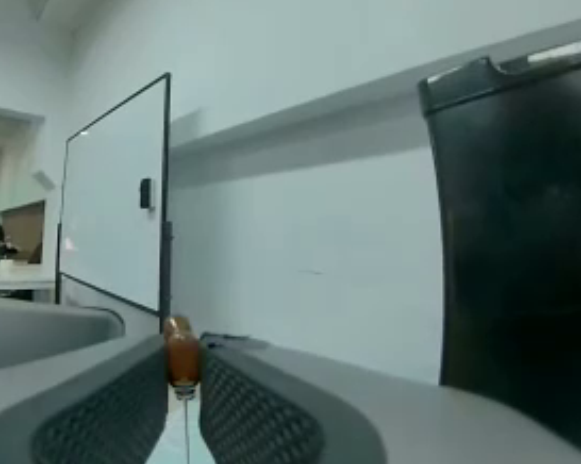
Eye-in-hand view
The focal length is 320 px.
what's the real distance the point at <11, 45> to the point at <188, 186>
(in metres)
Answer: Best guess: 2.414 m.
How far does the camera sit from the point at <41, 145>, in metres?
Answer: Maybe 2.104 m.
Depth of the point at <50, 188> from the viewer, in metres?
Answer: It's about 2.316 m away.
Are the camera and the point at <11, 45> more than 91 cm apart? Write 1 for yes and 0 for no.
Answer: 1
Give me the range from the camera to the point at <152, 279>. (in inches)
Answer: I'd say 40.7 in.
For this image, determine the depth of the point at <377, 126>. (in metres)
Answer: Depth: 0.905 m.
